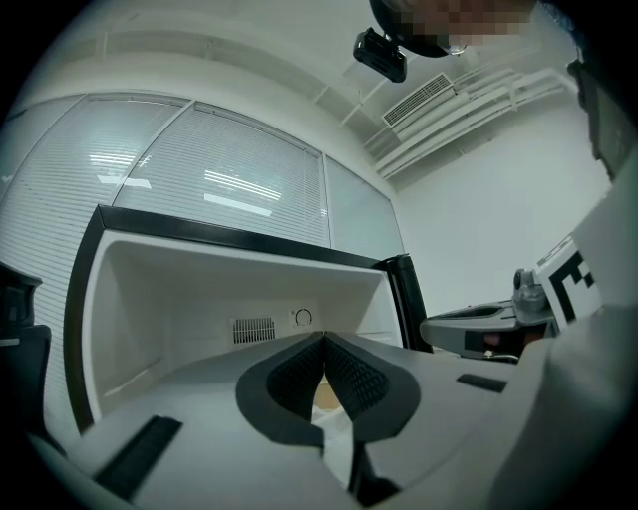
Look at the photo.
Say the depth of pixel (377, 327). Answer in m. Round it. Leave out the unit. 0.26
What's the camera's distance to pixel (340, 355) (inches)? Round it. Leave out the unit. 3
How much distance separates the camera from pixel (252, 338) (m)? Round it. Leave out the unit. 0.28
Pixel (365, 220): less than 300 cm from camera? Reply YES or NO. YES
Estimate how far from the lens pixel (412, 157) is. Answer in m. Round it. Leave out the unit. 1.43
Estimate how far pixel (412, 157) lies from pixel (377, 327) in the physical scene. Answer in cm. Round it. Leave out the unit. 201
